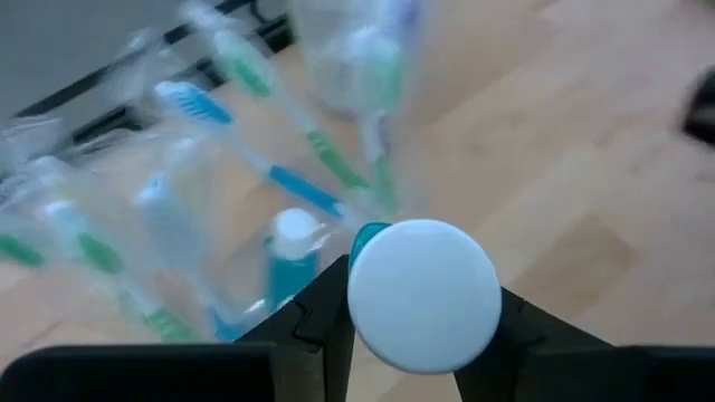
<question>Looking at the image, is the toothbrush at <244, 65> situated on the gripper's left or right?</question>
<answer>left</answer>
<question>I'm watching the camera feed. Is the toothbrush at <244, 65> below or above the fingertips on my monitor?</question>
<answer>above</answer>
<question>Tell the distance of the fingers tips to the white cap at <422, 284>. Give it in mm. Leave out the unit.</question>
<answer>43</answer>
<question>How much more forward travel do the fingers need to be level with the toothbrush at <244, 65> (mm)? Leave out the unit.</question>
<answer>57</answer>
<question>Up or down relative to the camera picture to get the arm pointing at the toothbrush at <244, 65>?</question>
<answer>up</answer>
